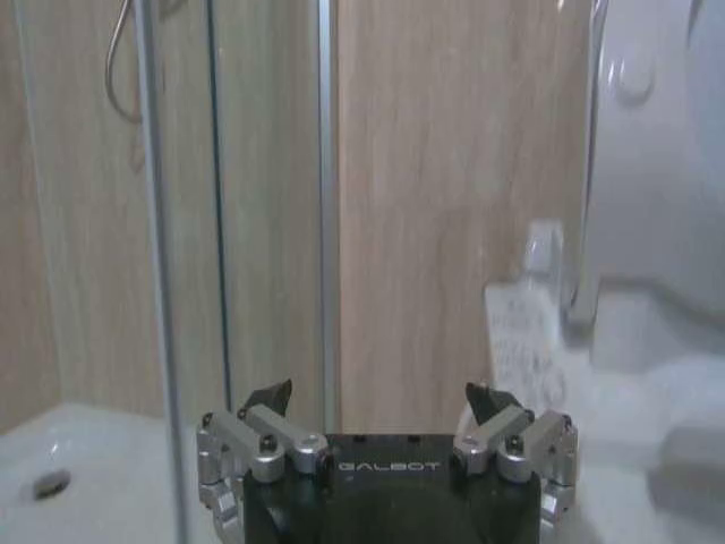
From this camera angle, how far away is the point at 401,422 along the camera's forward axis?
2.526 ft

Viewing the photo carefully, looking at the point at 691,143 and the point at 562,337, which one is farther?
the point at 562,337

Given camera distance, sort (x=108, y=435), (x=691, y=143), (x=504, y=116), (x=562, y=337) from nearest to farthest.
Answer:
1. (x=691, y=143)
2. (x=562, y=337)
3. (x=504, y=116)
4. (x=108, y=435)

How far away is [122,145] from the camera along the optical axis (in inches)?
37.13

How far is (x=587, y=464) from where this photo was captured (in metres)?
0.391

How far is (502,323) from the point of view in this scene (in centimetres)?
46.9

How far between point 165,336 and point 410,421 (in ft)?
1.664

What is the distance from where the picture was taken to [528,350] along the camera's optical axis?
41.7 centimetres

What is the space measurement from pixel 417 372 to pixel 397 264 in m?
0.172

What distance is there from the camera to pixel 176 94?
0.892m

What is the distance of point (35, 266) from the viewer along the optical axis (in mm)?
1034

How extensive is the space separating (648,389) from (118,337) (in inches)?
45.02

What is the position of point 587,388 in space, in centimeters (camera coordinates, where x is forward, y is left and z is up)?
(41.9, -25.6, -9.8)

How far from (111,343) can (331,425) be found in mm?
649

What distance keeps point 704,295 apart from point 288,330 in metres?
0.600

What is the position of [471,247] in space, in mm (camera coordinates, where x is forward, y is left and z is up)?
(727, -212, 39)

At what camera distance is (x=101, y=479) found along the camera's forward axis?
808mm

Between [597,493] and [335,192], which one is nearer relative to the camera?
[597,493]

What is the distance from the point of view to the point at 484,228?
72.1cm

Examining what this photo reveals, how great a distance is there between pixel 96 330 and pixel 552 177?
3.811ft

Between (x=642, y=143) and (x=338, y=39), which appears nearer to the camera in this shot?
(x=642, y=143)

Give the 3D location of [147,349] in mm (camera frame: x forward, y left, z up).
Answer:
(964, 570, -149)

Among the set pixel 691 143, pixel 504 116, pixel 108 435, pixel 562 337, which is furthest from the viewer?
pixel 108 435
